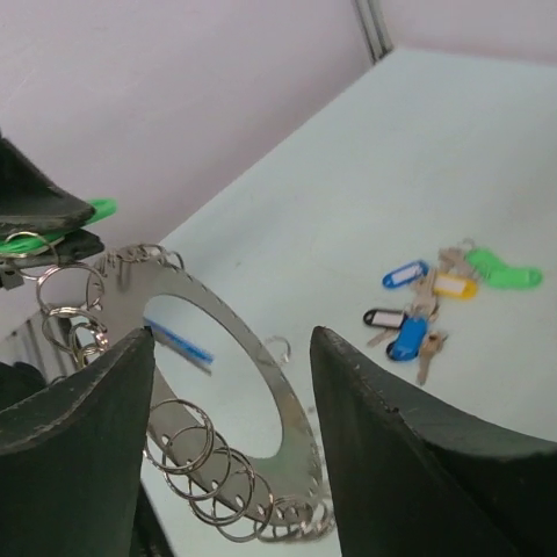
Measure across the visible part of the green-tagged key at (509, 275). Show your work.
Physical size ~ 6.9 cm
Edge pixels: (465, 258), (536, 286)
Apparent size = sqrt((536 - 465)**2 + (286 - 258)**2) = 76 px
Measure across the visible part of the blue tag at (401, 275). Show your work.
Physical size ~ 4.9 cm
Edge pixels: (383, 284), (427, 265)
Apparent size = sqrt((427 - 383)**2 + (284 - 265)**2) = 48 px
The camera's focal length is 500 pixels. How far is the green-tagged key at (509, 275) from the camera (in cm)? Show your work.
Distance from the camera = focal length * physical size / apparent size = 500 * 6.9 / 76 = 45.4 cm
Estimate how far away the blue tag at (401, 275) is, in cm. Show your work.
Distance from the camera = focal length * physical size / apparent size = 500 * 4.9 / 48 = 51.0 cm
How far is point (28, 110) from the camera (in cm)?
68.8
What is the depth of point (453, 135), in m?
0.634
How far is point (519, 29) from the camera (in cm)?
64.5
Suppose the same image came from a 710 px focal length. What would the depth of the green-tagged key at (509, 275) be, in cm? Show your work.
Distance from the camera = focal length * physical size / apparent size = 710 * 6.9 / 76 = 64.5 cm
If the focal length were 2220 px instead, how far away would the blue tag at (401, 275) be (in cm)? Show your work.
Distance from the camera = focal length * physical size / apparent size = 2220 * 4.9 / 48 = 226.6 cm
